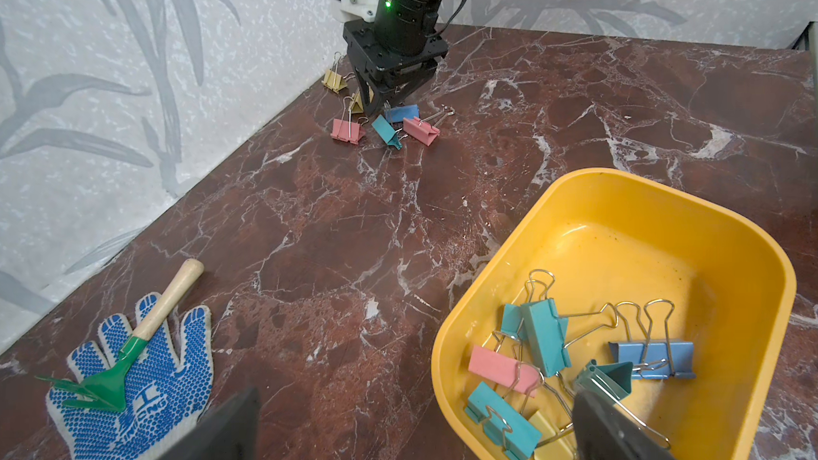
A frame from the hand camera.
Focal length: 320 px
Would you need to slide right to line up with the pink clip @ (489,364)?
Yes.
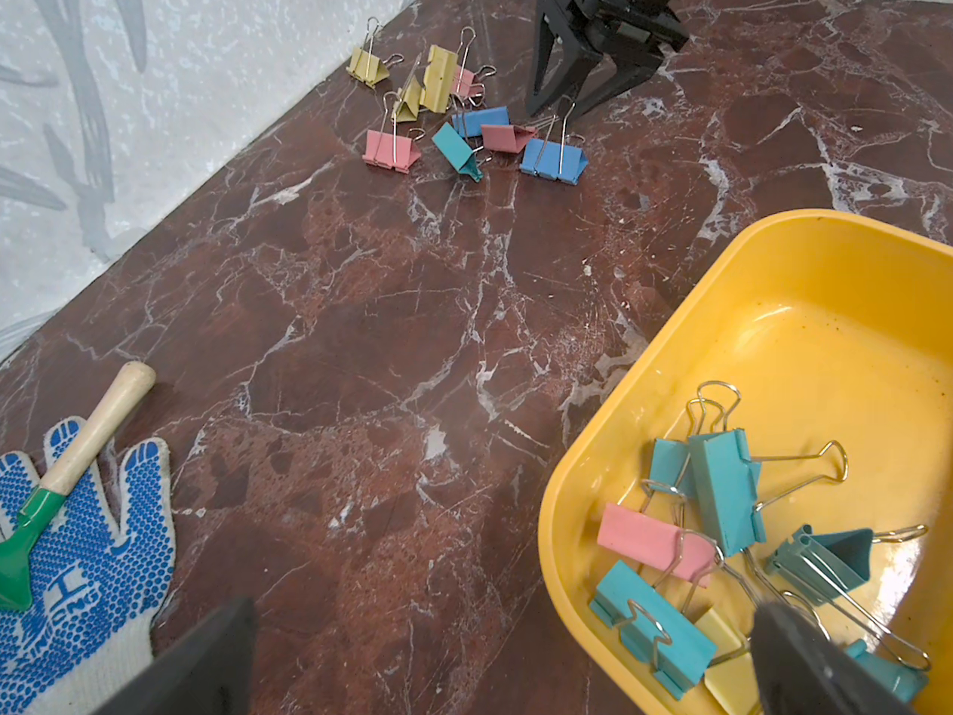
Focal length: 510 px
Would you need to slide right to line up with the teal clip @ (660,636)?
Yes.
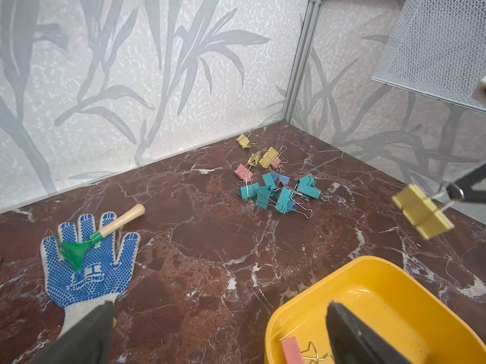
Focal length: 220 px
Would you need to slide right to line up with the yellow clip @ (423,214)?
Yes.
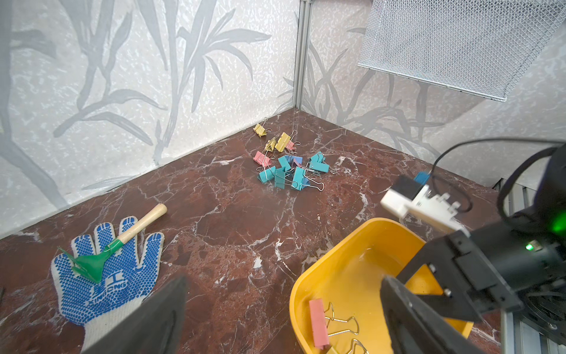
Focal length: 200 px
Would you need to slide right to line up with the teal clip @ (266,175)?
No.
